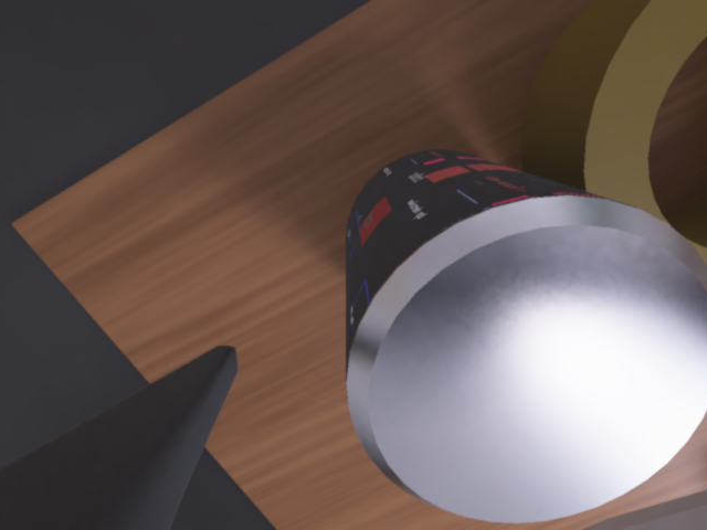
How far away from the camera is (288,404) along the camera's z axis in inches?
8.25

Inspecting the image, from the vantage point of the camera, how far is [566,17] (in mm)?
153

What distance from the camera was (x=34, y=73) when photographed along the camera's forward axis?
0.522ft

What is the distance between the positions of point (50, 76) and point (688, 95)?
24.9 centimetres

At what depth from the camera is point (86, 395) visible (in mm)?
209

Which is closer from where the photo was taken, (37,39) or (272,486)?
(37,39)

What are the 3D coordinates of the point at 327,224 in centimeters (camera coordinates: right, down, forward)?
(-1.1, -1.7, 17.8)

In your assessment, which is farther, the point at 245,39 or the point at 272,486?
the point at 272,486

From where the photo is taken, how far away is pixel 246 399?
208 millimetres

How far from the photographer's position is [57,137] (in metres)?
0.17

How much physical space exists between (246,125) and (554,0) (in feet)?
0.41

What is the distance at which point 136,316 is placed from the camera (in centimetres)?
19.1

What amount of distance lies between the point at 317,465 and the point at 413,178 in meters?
0.17

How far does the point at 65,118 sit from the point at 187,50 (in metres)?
0.06

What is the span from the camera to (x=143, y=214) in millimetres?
175

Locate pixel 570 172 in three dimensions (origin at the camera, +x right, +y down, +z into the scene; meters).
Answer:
(0.070, -0.030, 0.133)
